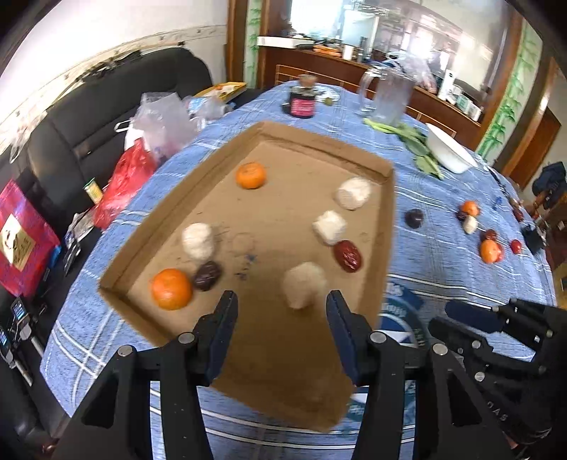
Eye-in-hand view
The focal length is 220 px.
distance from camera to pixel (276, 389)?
134 mm

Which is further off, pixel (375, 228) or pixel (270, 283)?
pixel (375, 228)

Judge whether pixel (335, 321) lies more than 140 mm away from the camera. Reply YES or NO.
NO

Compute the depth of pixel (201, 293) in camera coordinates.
171 mm

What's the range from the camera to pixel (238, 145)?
265 mm

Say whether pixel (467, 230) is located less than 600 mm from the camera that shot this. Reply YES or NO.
YES

